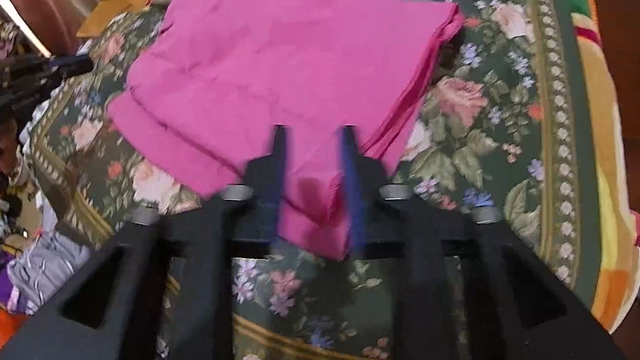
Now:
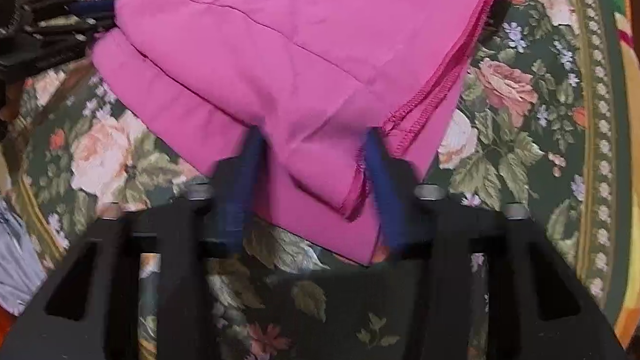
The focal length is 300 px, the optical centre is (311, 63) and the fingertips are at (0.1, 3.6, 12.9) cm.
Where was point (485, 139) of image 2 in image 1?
[438, 138]
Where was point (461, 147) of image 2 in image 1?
[417, 144]
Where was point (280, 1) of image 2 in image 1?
[266, 70]
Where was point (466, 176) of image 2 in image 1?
[423, 166]
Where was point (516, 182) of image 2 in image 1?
[469, 168]
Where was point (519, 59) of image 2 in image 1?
[473, 73]
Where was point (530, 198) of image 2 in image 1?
[484, 181]
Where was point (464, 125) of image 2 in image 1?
[420, 130]
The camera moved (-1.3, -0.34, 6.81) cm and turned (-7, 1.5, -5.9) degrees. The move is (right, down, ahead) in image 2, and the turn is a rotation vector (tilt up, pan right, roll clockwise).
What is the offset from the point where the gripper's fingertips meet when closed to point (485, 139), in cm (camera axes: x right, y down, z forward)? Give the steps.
In image 1: (438, 138)
Lens distortion: too large to triangulate
Depth by eye: about 14.1 cm
Right of the camera: about 9.6 cm
Down from the camera: about 4.2 cm
Offset = (right, down, depth) - fingertips = (9.6, 4.2, 14.1) - (0.1, 3.6, 12.9) = (9.5, 0.6, 1.2) cm
Between the fingers? no
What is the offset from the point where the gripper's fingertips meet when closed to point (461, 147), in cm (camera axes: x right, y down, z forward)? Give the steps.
In image 1: (417, 144)
Lens distortion: too large to triangulate
Depth by eye: about 13.8 cm
Right of the camera: about 7.9 cm
Down from the camera: about 4.4 cm
Offset = (right, down, depth) - fingertips = (7.9, 4.4, 13.8) - (0.1, 3.6, 12.9) = (7.8, 0.8, 0.9) cm
Between the fingers? no
